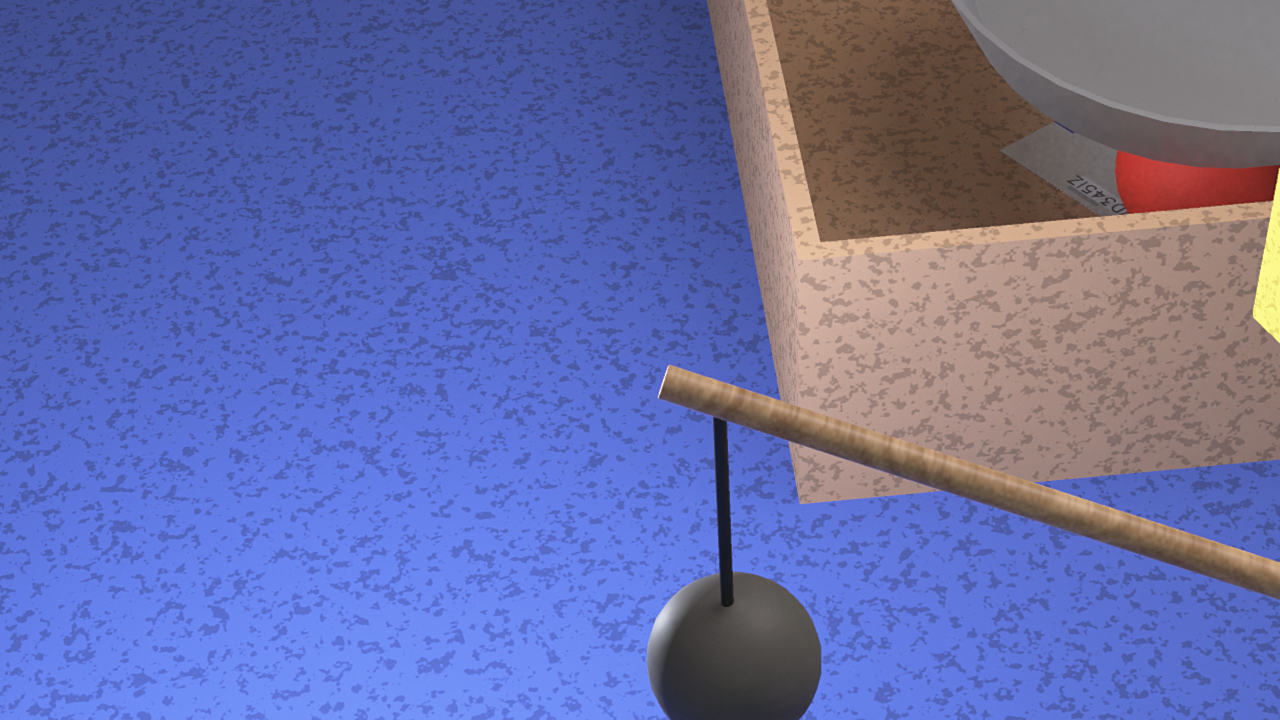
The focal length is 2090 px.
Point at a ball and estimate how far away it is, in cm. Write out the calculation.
Position in the image: (734, 653)
Edges: (647, 646), (820, 646)
Size in pixels = 820 - 647 = 173 px
True size ~ 2.7 cm
Depth = focal length * true size / size in pixels = 2090 * 2.7 / 173 = 32.6 cm
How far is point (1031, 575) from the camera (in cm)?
76.2
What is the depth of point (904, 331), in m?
0.74
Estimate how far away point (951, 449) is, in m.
0.78
